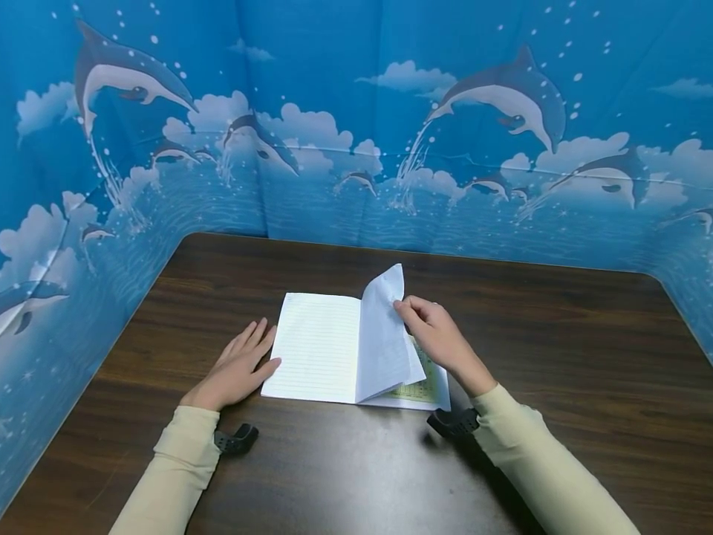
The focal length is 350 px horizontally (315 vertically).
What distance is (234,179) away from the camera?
27.04 inches

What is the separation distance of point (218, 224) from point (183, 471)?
54.7 centimetres

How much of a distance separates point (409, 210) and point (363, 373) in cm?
34.6

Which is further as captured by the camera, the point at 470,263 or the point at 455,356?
the point at 470,263

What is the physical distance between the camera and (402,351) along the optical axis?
0.458m

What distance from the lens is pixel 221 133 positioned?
0.607 metres

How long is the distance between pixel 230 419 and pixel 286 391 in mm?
89

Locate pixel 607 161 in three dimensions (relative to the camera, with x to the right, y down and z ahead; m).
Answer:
(0.382, -0.179, 0.547)

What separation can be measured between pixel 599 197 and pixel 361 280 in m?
0.432

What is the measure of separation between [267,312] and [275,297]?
3.6 centimetres

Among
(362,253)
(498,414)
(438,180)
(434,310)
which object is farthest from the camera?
(362,253)

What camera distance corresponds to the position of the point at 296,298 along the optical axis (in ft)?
2.108

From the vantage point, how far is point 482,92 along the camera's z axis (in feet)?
1.614

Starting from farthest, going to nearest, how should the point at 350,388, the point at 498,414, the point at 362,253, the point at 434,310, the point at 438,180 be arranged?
the point at 362,253 → the point at 438,180 → the point at 350,388 → the point at 434,310 → the point at 498,414

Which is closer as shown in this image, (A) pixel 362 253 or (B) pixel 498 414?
(B) pixel 498 414

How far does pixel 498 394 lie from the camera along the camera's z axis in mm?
417

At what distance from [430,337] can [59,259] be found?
47.6cm

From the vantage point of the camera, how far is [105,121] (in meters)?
0.492

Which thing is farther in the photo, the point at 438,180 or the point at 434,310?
the point at 438,180

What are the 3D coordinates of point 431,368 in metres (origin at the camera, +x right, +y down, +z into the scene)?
(0.118, 0.179, 0.562)

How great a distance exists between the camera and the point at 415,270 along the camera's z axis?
2.394 ft

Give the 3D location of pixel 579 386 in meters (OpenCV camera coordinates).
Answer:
(0.349, 0.207, 0.563)

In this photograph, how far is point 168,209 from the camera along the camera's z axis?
0.678 m
